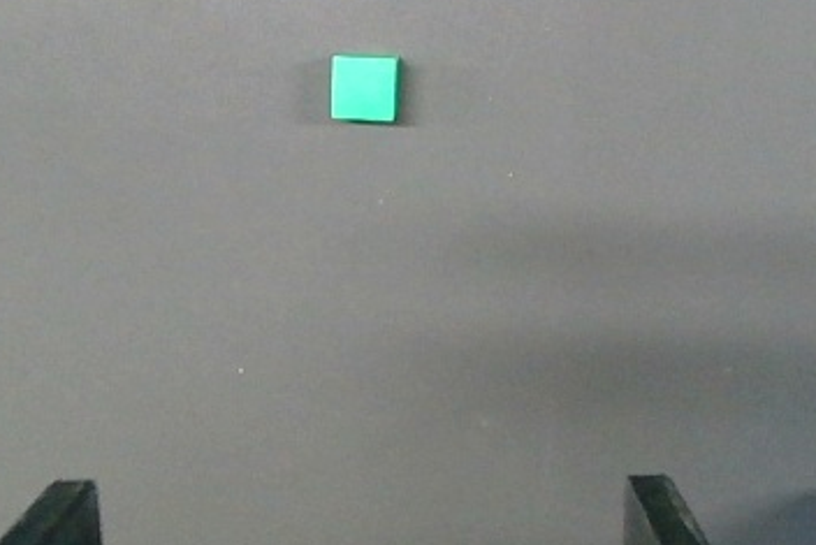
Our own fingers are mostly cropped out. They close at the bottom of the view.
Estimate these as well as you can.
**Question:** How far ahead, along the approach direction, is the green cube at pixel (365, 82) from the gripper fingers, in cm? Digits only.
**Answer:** 35.2

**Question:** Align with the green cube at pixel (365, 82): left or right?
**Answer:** left

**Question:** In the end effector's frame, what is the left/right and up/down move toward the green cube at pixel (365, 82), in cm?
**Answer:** 2.2 to the left, 9.7 up

